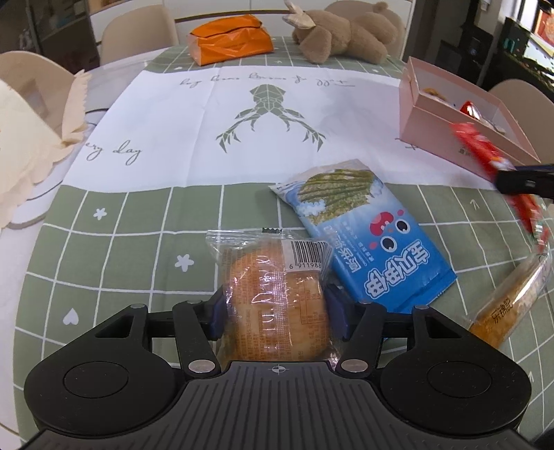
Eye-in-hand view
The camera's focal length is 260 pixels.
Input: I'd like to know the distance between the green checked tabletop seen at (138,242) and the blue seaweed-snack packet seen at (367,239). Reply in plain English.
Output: It comes to 17.5 cm.
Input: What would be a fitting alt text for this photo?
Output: A black gripper reaches toward a clear-wrapped item on a table with several packets, a box and a plush toy.
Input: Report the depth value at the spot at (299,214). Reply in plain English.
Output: 19.2 cm, roughly.
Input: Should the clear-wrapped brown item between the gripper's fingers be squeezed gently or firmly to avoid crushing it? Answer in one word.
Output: Gently
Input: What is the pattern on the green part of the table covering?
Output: It has a grid of thin pale lines with a few small white flower and heart shapes.
